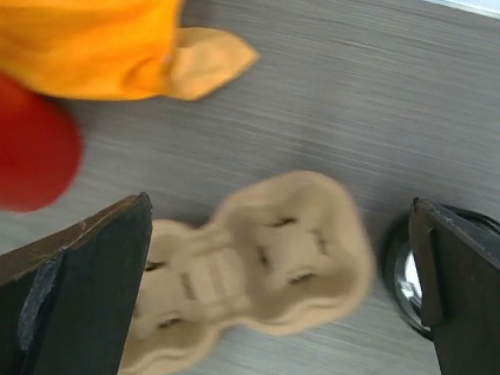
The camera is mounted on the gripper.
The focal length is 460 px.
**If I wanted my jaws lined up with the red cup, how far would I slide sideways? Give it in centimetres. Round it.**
Left 19 centimeters.

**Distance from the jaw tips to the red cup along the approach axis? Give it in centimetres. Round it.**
12 centimeters.

